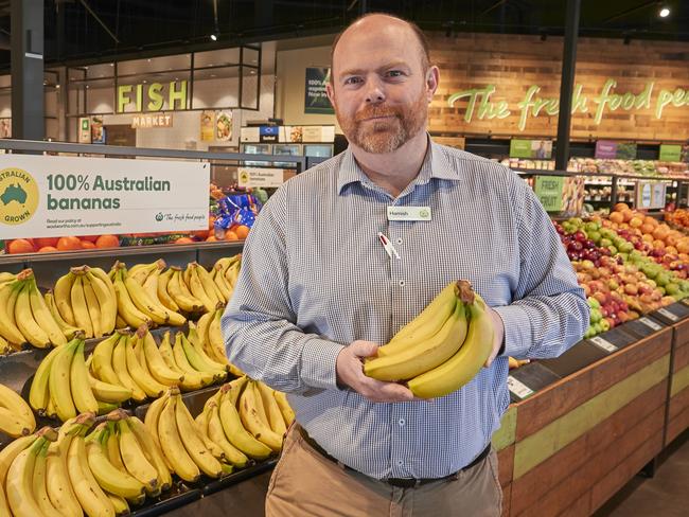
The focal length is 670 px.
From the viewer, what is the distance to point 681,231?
21.5 feet

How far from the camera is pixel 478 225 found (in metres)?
1.53

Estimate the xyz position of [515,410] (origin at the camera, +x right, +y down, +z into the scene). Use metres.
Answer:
(0.67, 0.60, 2.63)

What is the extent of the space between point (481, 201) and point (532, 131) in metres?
11.1

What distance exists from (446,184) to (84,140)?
17935 mm

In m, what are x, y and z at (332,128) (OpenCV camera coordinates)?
(-0.22, -2.32, 11.95)

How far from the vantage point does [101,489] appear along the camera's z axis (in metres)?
1.92

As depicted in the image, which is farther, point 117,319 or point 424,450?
point 117,319

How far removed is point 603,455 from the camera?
11.3 feet

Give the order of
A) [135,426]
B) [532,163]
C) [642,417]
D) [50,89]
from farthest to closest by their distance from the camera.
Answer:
[50,89], [532,163], [642,417], [135,426]

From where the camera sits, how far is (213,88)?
1457 centimetres

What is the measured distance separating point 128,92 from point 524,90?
9.38 meters

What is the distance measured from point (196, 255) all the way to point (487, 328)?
2.24 m

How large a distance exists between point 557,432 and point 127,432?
6.14 feet

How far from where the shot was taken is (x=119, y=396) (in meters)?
2.27

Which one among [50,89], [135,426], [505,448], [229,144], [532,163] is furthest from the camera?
[50,89]

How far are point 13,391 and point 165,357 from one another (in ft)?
1.82

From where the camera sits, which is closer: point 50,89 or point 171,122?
point 171,122

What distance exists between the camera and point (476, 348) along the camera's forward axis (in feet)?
4.32

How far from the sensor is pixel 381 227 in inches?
59.9

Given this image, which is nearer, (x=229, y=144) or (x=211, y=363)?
(x=211, y=363)

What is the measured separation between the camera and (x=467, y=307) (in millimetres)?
1329

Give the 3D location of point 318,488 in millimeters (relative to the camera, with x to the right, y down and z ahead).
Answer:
(-61, 540, 1566)
